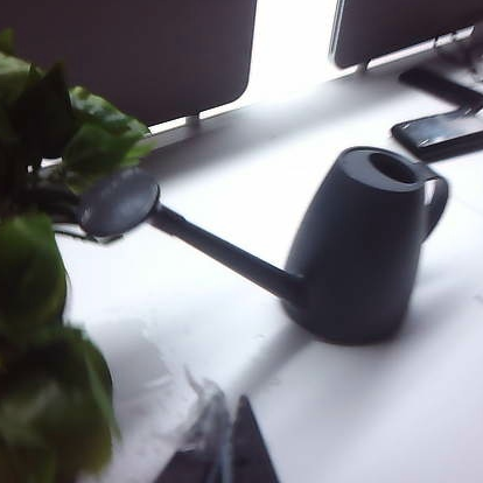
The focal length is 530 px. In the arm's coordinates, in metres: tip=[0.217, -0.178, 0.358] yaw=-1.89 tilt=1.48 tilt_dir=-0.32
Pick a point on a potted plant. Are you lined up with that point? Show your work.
Potted plant: at (4, 386)
Going straight down, the gripper lands: below the picture
Gap right in the picture: about -0.109 m
Gap up in the picture: about 0.095 m
Picture right, in the arm's axes = (cos(yaw), sin(yaw)) = (cos(-1.89), sin(-1.89)) = (-0.314, -0.949)
Picture up, in the arm's axes = (-sin(yaw), cos(yaw)) = (0.949, -0.314)
Move = gap right * picture right + gap up * picture up = -0.109 * (-0.314, -0.949) + 0.095 * (0.949, -0.314) = (0.124, 0.074) m
Goal = tip + move = (0.217, -0.178) + (0.124, 0.074) = (0.341, -0.104) m
Length of the move = sqrt(0.124^2 + 0.074^2) = 0.144 m
Lined up (within 0.02 m)? 0.144 >= 0.02, so no
